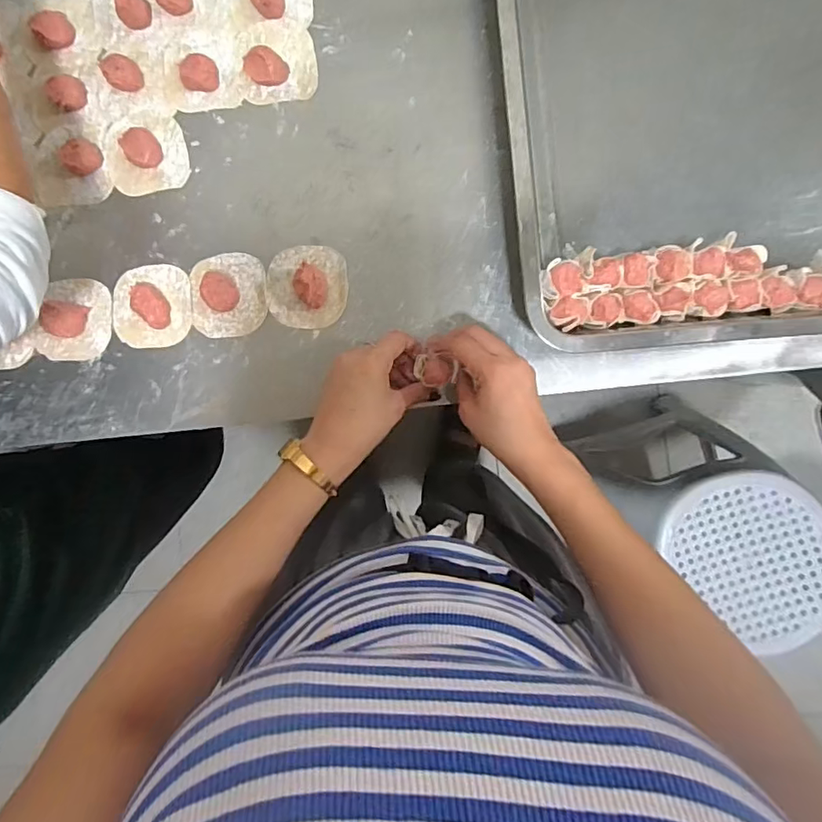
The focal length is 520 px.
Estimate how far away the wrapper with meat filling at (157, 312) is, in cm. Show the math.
Endpoints: (152, 265), (152, 349)
Actual size ≈ 8.0 cm
Size in the image = 349 − 265 = 84 px
Depth = focal length × actual size / size in the image = 520 × 8.0 / 84 = 49.5 cm
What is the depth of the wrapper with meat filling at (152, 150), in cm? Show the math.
Endpoints: (104, 158), (189, 158)
Actual size ≈ 8.1 cm
Size in the image = 189 − 104 = 85 px
Depth = focal length × actual size / size in the image = 520 × 8.1 / 85 = 49.6 cm
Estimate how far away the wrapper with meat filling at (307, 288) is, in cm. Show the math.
Endpoints: (307, 245), (307, 330)
Actual size ≈ 7.9 cm
Size in the image = 330 − 245 = 85 px
Depth = focal length × actual size / size in the image = 520 × 7.9 / 85 = 48.3 cm
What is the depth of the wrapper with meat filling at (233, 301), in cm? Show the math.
Endpoints: (228, 253), (228, 339)
Actual size ≈ 8.0 cm
Size in the image = 339 − 253 = 86 px
Depth = focal length × actual size / size in the image = 520 × 8.0 / 86 = 48.4 cm
